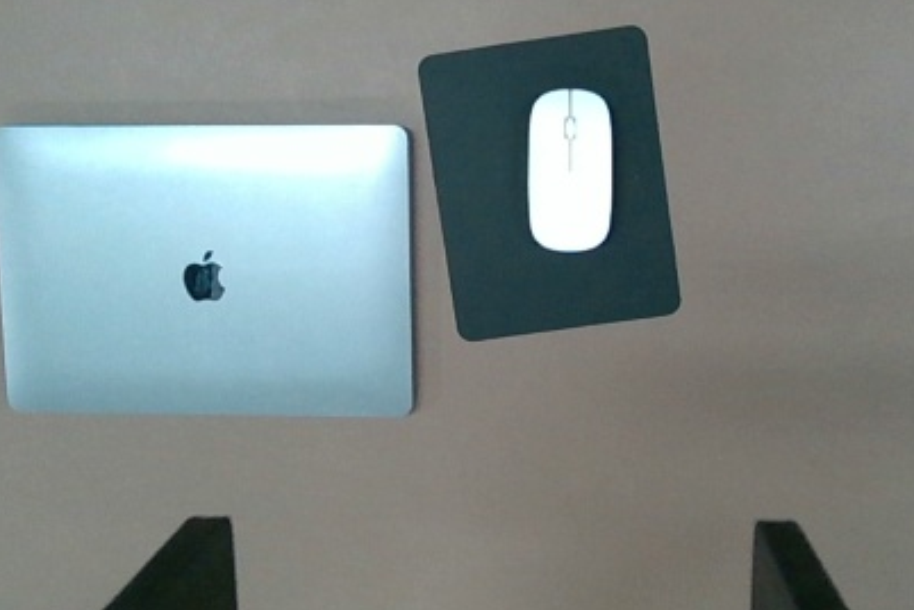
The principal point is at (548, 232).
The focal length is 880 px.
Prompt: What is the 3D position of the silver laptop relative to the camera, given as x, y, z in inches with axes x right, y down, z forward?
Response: [-9.8, 1.0, 25.1]

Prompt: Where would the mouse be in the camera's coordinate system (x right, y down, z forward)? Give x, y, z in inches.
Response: [0.6, -2.4, 24.1]

